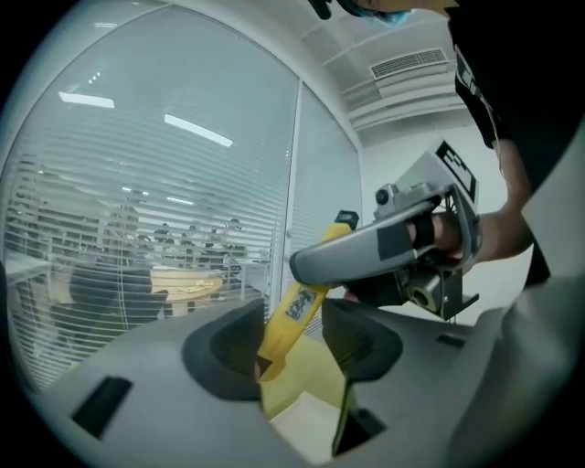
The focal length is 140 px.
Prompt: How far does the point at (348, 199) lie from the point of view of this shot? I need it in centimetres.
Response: 109.8 cm, roughly.

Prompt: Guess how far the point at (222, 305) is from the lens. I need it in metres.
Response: It's roughly 0.389 m from the lens.

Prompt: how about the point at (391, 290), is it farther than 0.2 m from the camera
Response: No.

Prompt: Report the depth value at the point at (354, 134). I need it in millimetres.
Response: I'd estimate 1426 mm.

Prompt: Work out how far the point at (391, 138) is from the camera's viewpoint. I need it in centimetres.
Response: Somewhere near 140.4 cm.

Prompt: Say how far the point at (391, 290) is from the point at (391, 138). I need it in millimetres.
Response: Estimated: 2200 mm.

